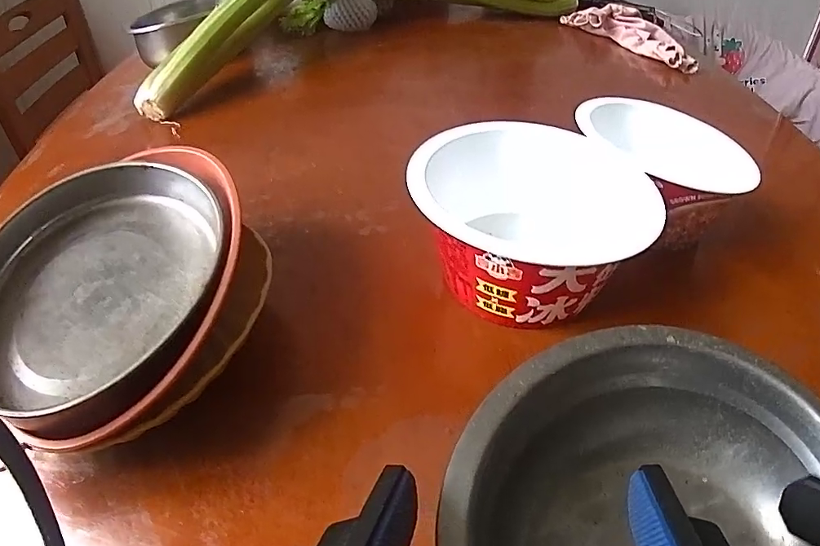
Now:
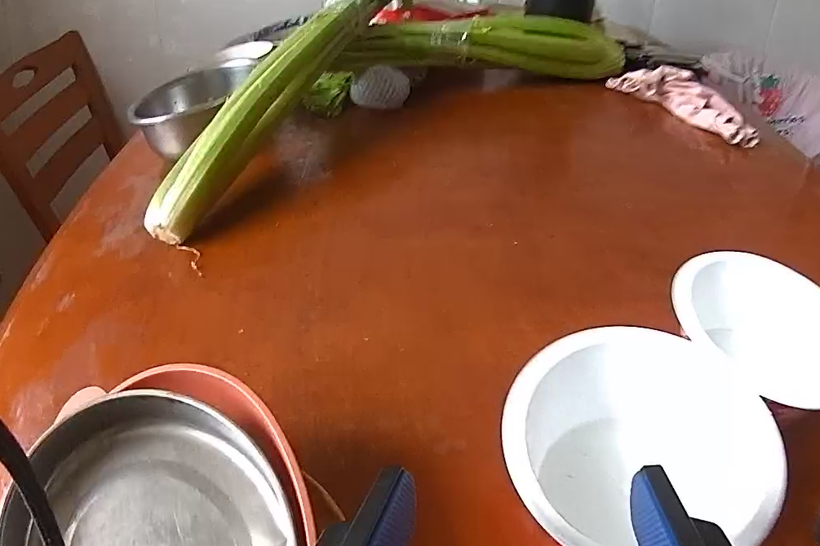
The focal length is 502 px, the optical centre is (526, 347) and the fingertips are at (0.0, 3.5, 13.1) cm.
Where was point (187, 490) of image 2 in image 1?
[141, 239]
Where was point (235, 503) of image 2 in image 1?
[181, 246]
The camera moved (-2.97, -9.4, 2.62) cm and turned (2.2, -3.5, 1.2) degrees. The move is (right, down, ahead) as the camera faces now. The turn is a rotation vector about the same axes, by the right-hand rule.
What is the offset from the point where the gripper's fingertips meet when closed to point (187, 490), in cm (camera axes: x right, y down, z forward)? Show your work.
Same point in image 1: (141, 239)
Lens distortion: too large to triangulate
Depth by eye ≈ 16.0 cm
Right of the camera ≈ -13.5 cm
Down from the camera ≈ 5.6 cm
Offset = (right, down, depth) - fingertips = (-13.5, 5.6, 16.0) - (0.0, 3.5, 13.1) = (-13.5, 2.1, 2.9) cm
Would closing now pinch that exact spot? no
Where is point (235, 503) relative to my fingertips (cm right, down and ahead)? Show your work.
Same point in image 1: (181, 246)
Lens distortion: too large to triangulate
Depth by eye ≈ 16.3 cm
Right of the camera ≈ -11.2 cm
Down from the camera ≈ 6.0 cm
Offset = (right, down, depth) - fingertips = (-11.2, 6.0, 16.3) - (0.0, 3.5, 13.1) = (-11.2, 2.5, 3.2) cm
Would closing now pinch that exact spot? no
